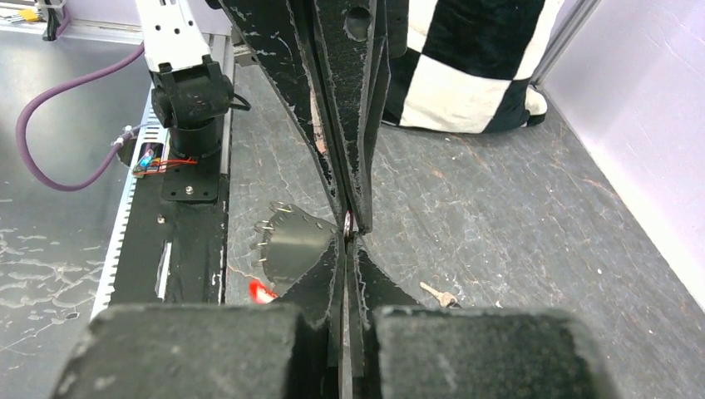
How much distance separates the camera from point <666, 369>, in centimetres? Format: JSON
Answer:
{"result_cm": 47.6}
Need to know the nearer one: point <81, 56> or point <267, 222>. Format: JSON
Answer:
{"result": "point <267, 222>"}
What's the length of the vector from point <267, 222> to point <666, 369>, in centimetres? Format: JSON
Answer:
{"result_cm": 56.8}
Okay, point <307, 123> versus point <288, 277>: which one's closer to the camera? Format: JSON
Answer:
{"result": "point <307, 123>"}
